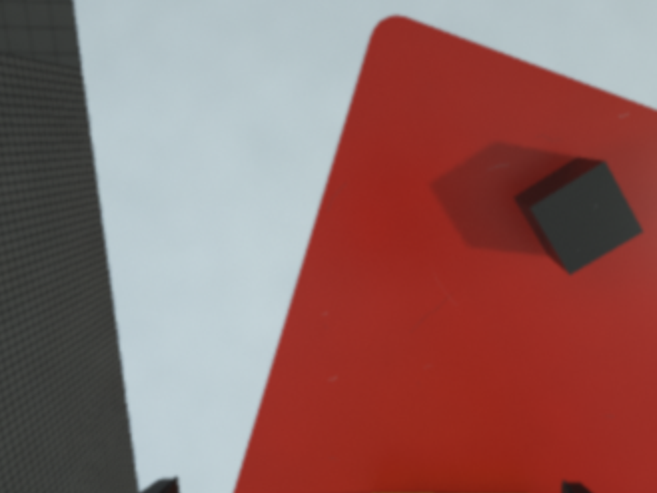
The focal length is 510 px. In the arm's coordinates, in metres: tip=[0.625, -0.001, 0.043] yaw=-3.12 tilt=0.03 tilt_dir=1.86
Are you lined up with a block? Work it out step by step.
Block: at (578, 214)
Spot straight below the gripper: (387, 305)
Error right in the image ≈ 0.081 m
Error up in the image ≈ 0.053 m
Image right, in the arm's axes = (cos(yaw), sin(yaw)) = (cos(-3.12), sin(-3.12)) = (-1.000, -0.022)
Image up, in the arm's axes = (-sin(yaw), cos(yaw)) = (0.022, -1.000)
Move = error right · image right + error up · image up = 0.081 · (-1.000, -0.022) + 0.053 · (0.022, -1.000) = (-0.080, -0.055) m
New position = tip + move = (0.625, -0.001) + (-0.080, -0.055) = (0.545, -0.056) m
Distance to move = √((-0.080)² + (-0.055)²) = 0.097 m
Lined up (within 0.02 m)? 0.097 ≥ 0.02, so no
